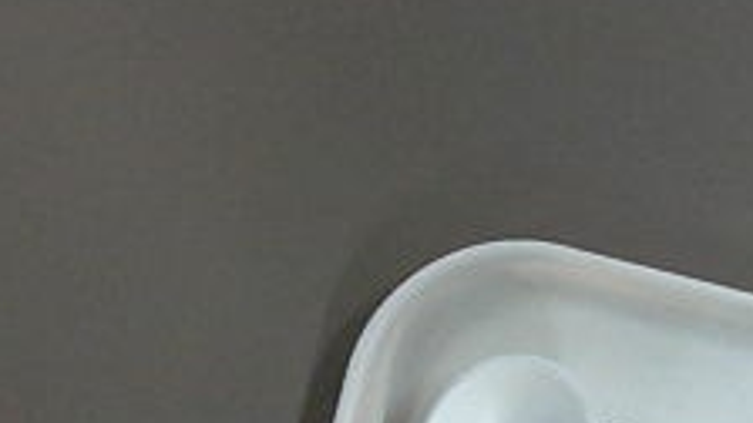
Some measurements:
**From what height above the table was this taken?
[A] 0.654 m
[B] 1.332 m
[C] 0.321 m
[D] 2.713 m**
[C] 0.321 m

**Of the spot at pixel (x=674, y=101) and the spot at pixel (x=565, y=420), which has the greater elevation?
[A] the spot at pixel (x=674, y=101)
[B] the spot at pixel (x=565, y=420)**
[B] the spot at pixel (x=565, y=420)

